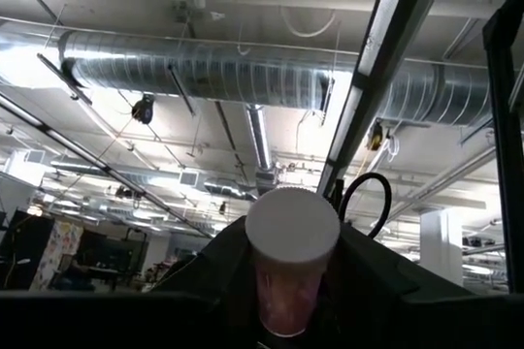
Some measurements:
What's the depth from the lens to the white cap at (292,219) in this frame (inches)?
3.5
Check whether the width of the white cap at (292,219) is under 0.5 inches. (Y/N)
N
